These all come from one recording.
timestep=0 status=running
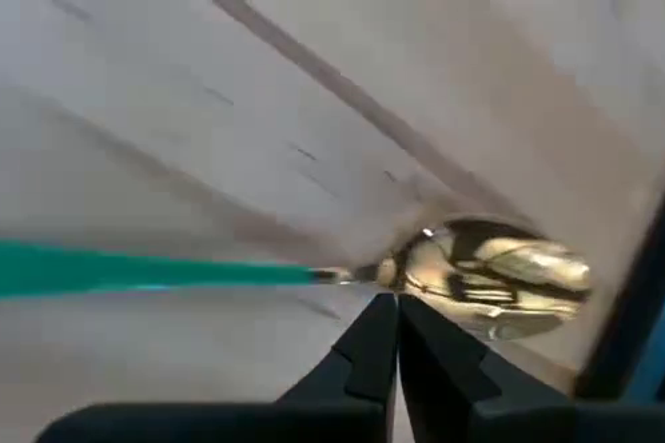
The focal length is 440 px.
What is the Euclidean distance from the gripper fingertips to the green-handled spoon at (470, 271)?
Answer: approximately 0.052m
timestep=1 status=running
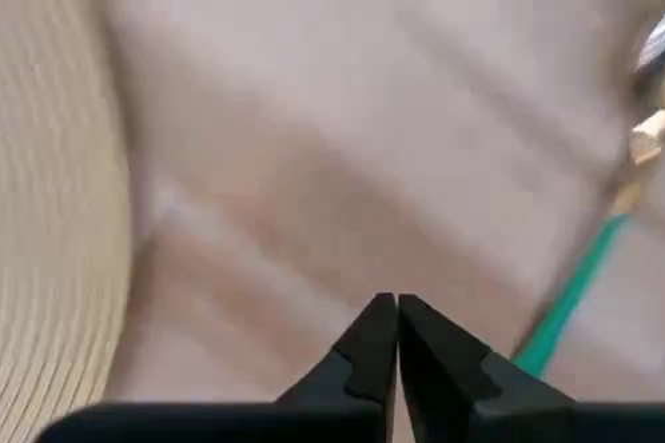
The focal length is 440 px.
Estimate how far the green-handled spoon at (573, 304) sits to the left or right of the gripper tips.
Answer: right 0.062m
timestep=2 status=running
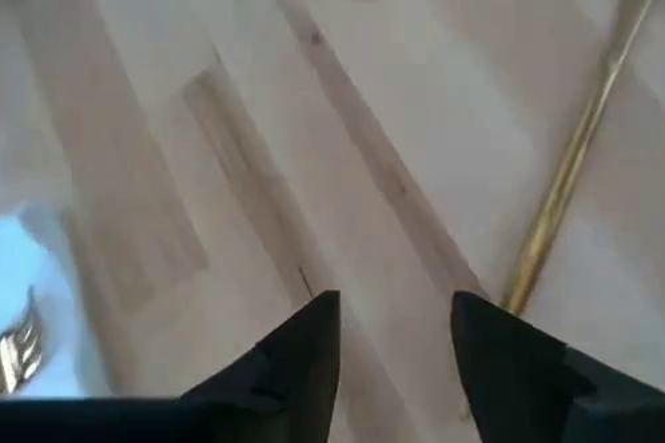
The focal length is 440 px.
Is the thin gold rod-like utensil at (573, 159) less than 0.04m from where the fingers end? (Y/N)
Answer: N
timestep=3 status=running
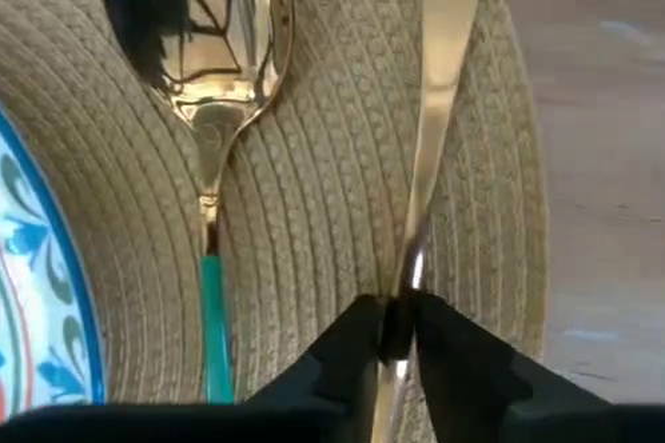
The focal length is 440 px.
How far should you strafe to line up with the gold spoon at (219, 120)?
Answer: left 0.042m
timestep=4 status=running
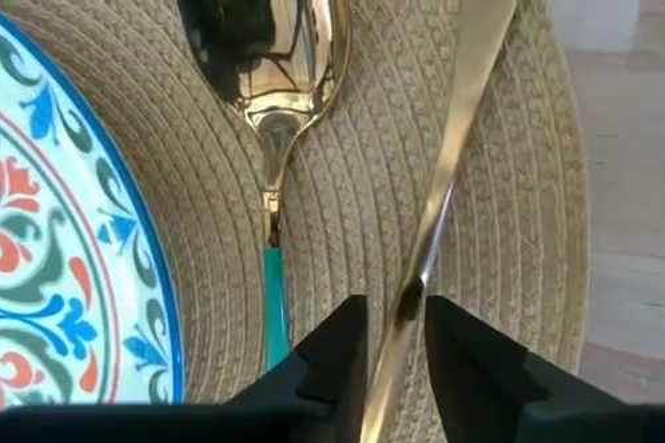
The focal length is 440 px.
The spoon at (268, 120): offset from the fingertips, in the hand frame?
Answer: left 0.033m, up 0.045m, forward 0.012m
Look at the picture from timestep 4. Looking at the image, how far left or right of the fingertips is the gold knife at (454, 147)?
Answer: right 0.010m
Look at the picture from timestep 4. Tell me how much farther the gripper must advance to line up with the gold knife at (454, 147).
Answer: approximately 0.005m
